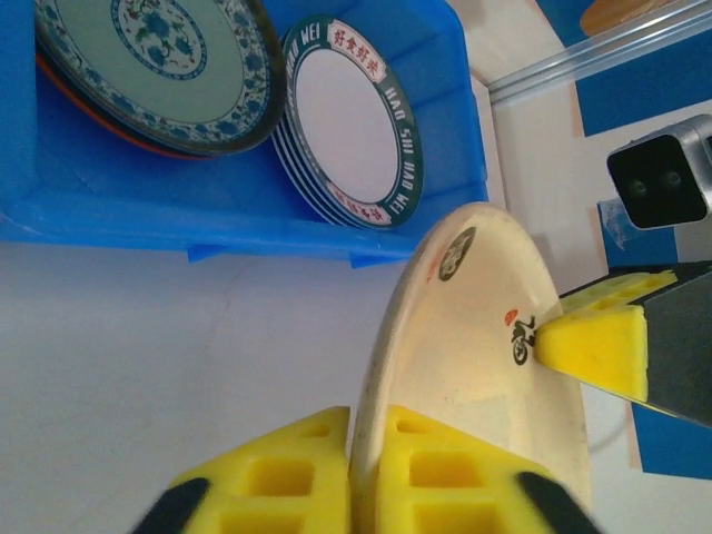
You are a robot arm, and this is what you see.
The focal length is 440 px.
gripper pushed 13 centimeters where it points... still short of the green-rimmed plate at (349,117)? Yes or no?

yes

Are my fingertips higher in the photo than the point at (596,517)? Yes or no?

yes

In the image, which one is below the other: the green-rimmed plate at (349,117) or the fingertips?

the fingertips

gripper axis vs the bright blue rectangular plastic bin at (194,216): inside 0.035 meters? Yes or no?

no

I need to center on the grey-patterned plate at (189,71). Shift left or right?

left

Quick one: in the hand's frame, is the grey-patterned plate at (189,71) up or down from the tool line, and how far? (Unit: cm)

6.5 centimeters up

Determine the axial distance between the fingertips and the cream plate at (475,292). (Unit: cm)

5.4 centimeters

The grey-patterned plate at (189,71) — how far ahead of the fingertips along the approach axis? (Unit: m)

0.205 meters

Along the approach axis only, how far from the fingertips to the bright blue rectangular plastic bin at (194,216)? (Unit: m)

0.086 meters

